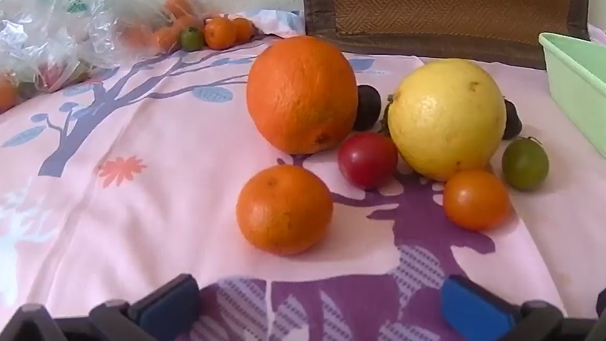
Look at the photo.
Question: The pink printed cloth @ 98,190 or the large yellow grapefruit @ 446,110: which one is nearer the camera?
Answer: The large yellow grapefruit

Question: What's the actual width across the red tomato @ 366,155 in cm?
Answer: 3.0 centimetres

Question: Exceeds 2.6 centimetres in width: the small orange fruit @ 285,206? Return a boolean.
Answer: True

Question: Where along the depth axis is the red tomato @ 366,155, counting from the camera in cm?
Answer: 19.0 centimetres

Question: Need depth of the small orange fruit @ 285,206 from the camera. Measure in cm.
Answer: 15.3 centimetres

